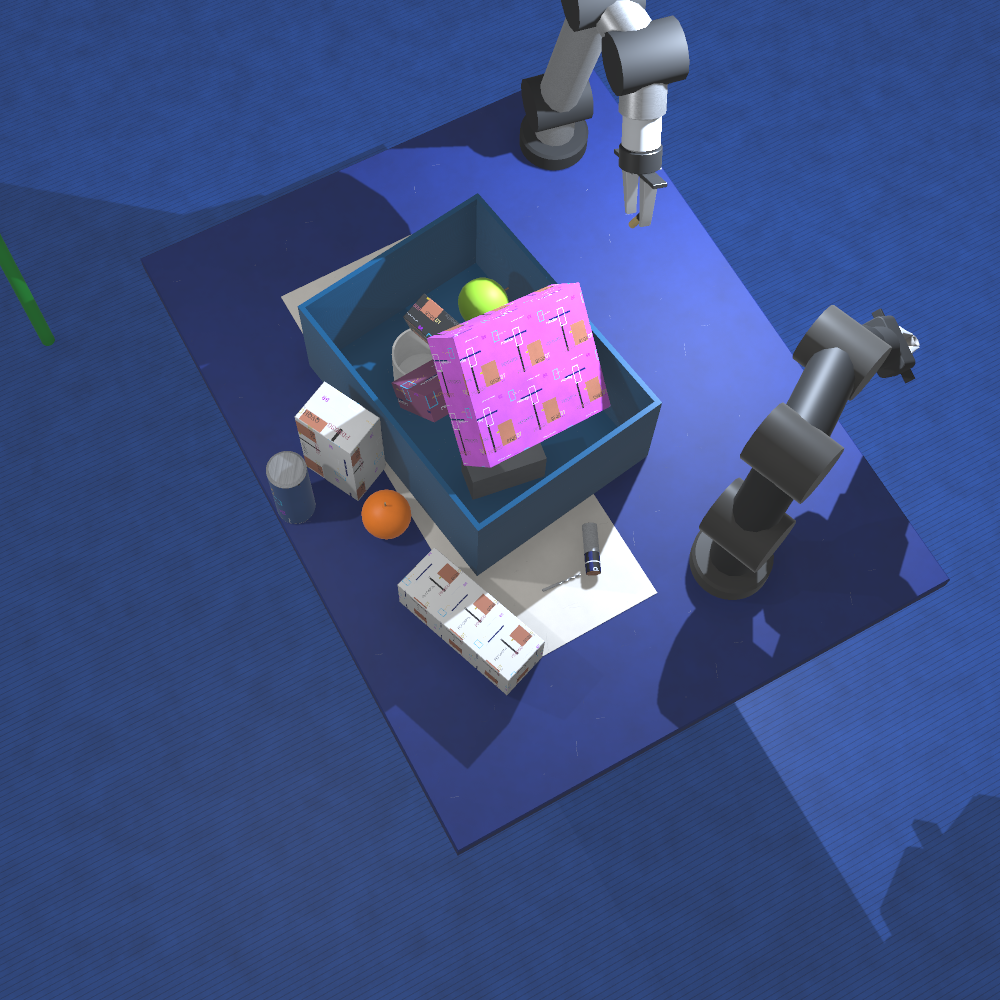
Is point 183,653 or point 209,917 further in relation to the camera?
point 183,653

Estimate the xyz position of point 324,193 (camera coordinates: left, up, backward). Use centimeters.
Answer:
(26.5, 46.2, -228.4)

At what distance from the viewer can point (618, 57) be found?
1831 millimetres

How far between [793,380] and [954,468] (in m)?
1.104

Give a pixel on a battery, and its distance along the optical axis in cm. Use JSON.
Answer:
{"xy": [591, 549], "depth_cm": 205.3}

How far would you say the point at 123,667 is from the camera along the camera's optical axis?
116.06 inches

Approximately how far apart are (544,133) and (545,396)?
514 mm

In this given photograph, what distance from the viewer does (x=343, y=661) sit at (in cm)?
296.2

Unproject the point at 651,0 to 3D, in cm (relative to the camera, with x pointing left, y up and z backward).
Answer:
(-35.9, 118.5, -359.5)

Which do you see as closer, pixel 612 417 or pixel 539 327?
pixel 539 327

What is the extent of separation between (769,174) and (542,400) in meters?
1.675

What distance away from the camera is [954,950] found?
2.780 m

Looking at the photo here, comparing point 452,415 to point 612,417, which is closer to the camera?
point 452,415

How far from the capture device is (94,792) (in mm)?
2855

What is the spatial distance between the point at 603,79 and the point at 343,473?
180.2 centimetres

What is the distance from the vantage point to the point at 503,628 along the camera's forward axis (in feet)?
6.420

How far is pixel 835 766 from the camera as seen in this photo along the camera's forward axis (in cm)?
290.5

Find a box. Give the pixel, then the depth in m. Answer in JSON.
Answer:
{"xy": [470, 620], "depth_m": 1.960}

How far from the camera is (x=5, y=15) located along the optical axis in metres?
3.535
